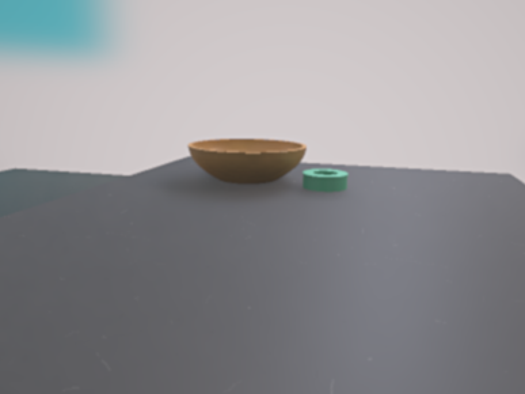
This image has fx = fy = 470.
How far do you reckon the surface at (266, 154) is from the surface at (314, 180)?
6.7cm
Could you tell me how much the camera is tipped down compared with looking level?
13°
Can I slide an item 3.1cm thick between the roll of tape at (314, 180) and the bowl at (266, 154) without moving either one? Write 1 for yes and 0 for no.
0
